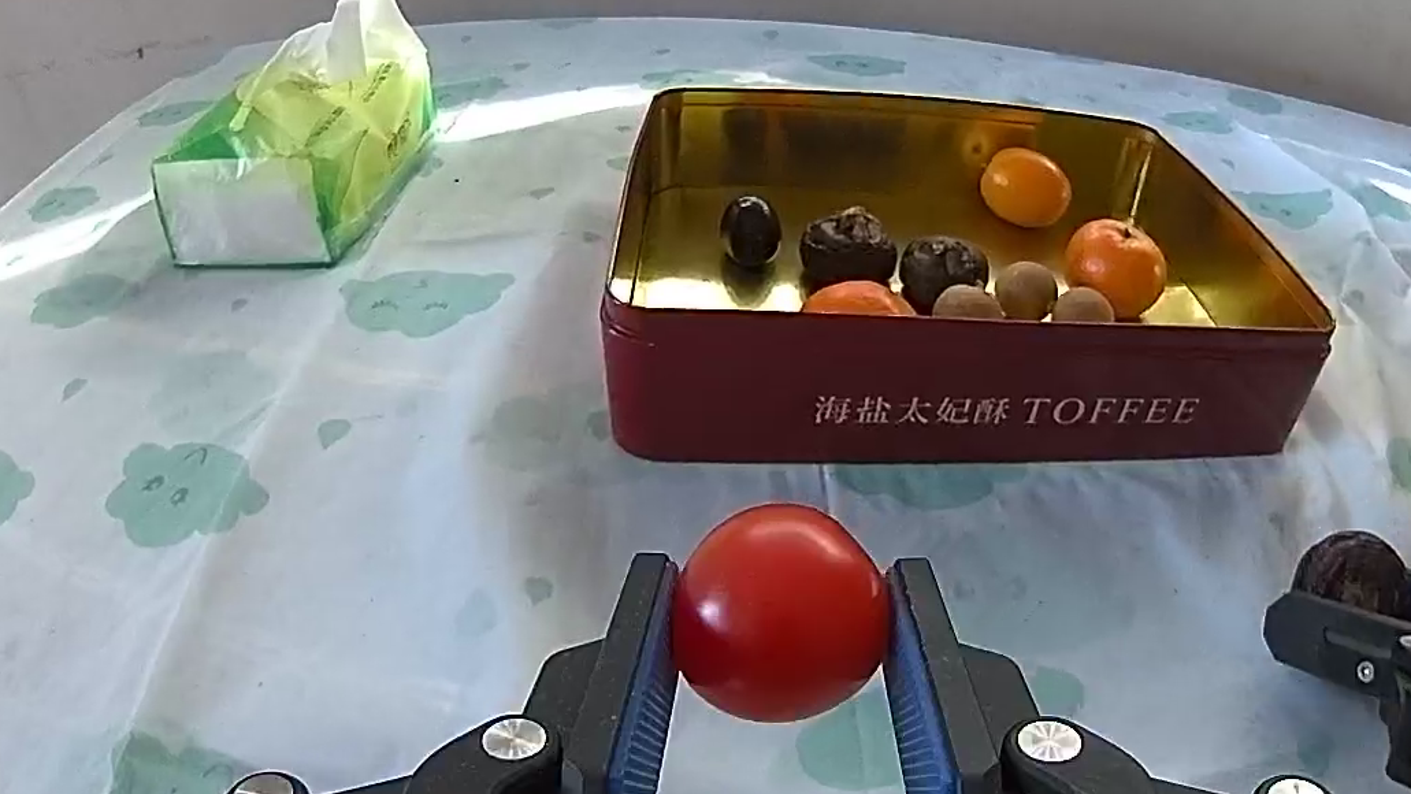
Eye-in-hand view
Question: Which is narrower in reality: the green tissue pack or the red tomato near (776,597)?
Answer: red tomato

Question: How does the red tomato near (776,597) compare with the smooth dark fruit near (746,227) in distance from the camera? Answer farther or closer.
Answer: closer

Question: Horizontally in the image, is the green tissue pack on the left or the right of the red tomato near (776,597)?
Answer: left

Question: camera-relative depth of the green tissue pack versus the red tomato near (776,597): closer or farther?
Answer: farther

Question: If the green tissue pack stays put, which way does the smooth dark fruit near (746,227) go to reach it, right or left?
Answer: left

Question: In the picture, does the path from the red tomato near (776,597) to the smooth dark fruit near (746,227) go down or up?
Answer: up

Question: To head to the green tissue pack, should the red tomato near (776,597) move down or up in the image?
Answer: up

